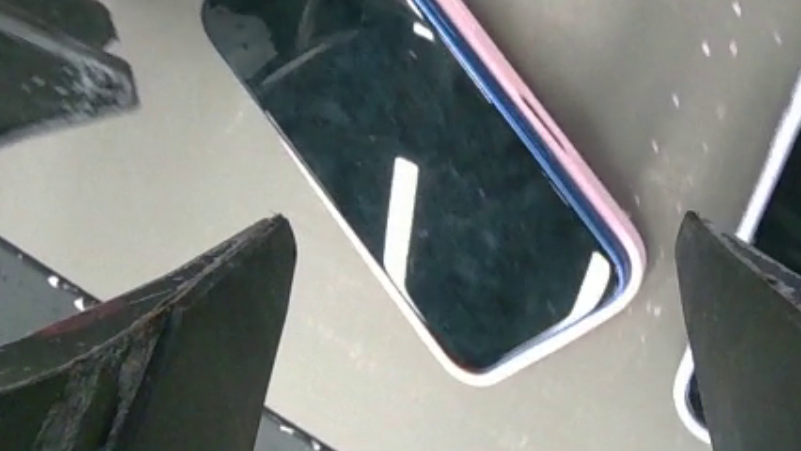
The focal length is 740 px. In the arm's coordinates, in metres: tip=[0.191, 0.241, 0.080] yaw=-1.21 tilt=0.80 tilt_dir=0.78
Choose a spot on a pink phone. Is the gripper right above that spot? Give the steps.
Pink phone: pixel (501, 248)
Spot straight below the gripper: (564, 181)
Error right in the image ≈ -0.019 m
Error up in the image ≈ -0.022 m
Image right, in the arm's axes = (cos(yaw), sin(yaw)) = (cos(-1.21), sin(-1.21)) = (0.353, -0.936)
Image up, in the arm's axes = (-sin(yaw), cos(yaw)) = (0.936, 0.353)
Move = error right × image right + error up × image up = -0.019 × (0.353, -0.936) + (-0.022) × (0.936, 0.353) = (-0.027, 0.010) m
Target = tip + move = (0.191, 0.241) + (-0.027, 0.010) = (0.164, 0.251) m
Length of the move = √((-0.027)² + 0.010²) = 0.029 m
Lined up (within 0.02 m)? 0.029 ≥ 0.02, so no
